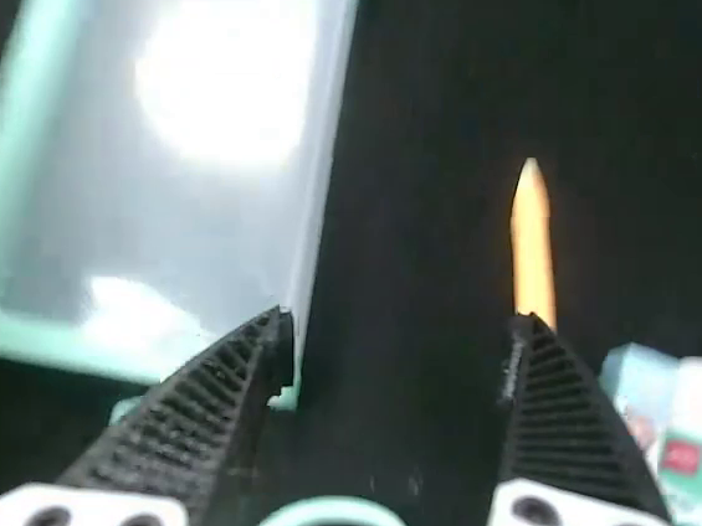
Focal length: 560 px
The camera is separated from the yellow pencil @ (532,251) by seven inches.
The camera is separated from the point at (11,506) by three inches.
The range from the camera to the point at (108,347) is seven inches.
The pouch @ (179,147) and the yellow pencil @ (532,251) are five inches apart.
The estimated depth of the pouch @ (179,147) from the camera is eight inches.
The distance between the lens and the point at (542,134) is eight inches.
The camera sees the point at (201,112) at a depth of eight inches.
From the lens, the point at (624,258) is about seven inches away.
